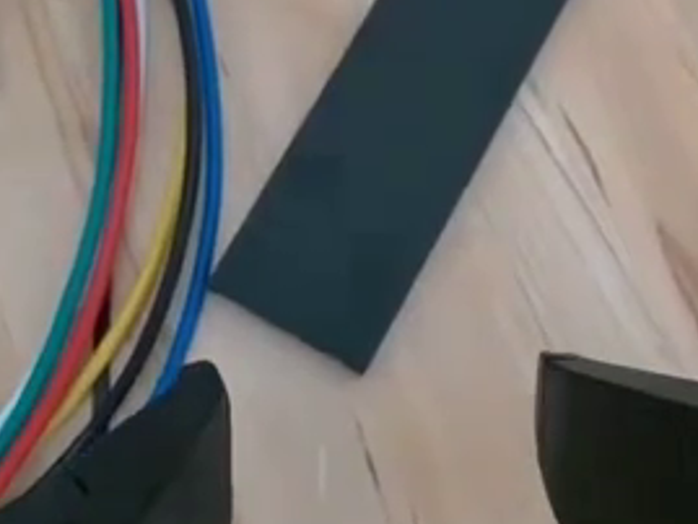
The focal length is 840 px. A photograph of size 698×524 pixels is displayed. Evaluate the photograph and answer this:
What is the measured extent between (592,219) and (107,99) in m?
0.15

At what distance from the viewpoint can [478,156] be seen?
245 mm

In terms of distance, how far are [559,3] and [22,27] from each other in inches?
6.43

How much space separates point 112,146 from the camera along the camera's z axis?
0.24 meters

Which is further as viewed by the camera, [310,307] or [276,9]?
[276,9]

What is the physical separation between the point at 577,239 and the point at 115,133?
5.49 inches

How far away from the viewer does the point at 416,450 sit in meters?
0.24

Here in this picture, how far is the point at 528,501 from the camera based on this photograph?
237 mm

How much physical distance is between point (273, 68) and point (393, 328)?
0.09 meters

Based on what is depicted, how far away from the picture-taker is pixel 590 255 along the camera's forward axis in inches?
9.84

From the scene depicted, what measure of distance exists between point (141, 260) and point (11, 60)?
0.243 ft

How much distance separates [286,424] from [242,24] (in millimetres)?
121

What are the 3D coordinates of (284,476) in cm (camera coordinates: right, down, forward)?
(-1.8, 5.9, 23.3)

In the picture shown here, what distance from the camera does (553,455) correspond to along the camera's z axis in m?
0.10

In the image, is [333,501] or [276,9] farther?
[276,9]

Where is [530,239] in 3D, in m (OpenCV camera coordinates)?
(0.053, -0.007, 0.249)

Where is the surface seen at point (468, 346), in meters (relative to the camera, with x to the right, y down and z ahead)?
(0.034, 0.024, 0.243)

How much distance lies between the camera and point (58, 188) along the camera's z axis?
0.794 ft

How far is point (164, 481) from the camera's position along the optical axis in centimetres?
7.0

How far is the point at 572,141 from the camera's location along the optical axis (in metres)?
0.26
